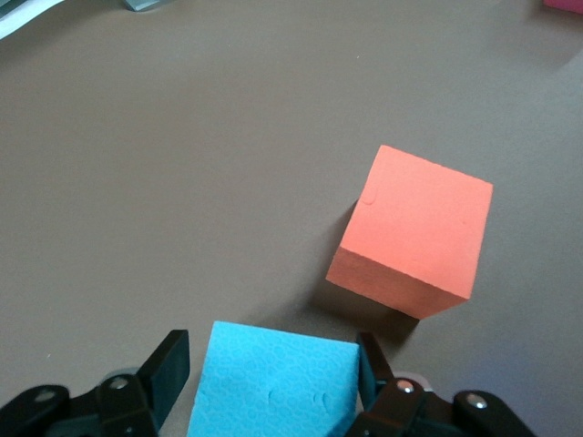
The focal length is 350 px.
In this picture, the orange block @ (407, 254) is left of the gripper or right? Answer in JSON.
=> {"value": "right"}
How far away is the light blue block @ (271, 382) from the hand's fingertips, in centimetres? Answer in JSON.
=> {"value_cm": 3.3}
